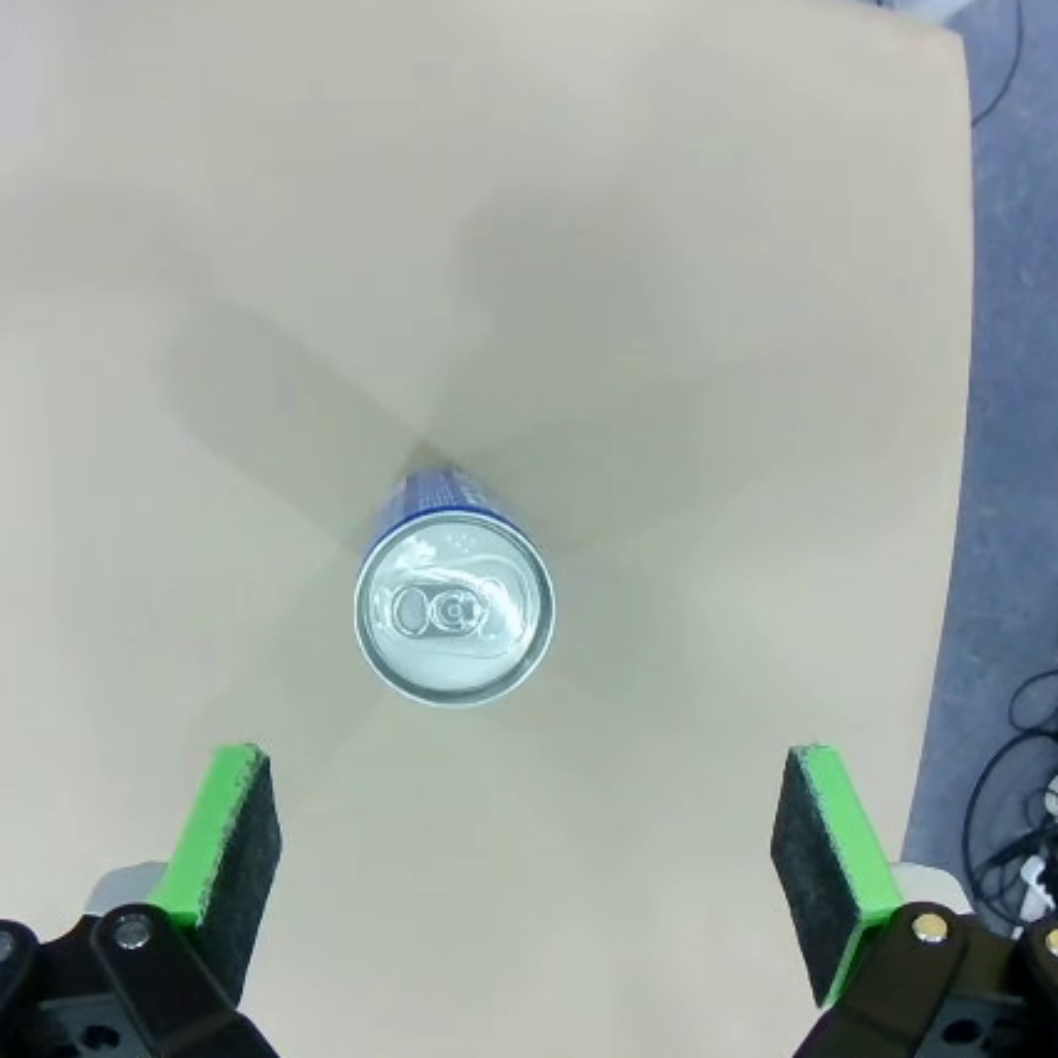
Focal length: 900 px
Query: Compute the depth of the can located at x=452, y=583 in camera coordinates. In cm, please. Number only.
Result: 23.3
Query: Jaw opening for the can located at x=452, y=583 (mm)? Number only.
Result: 56
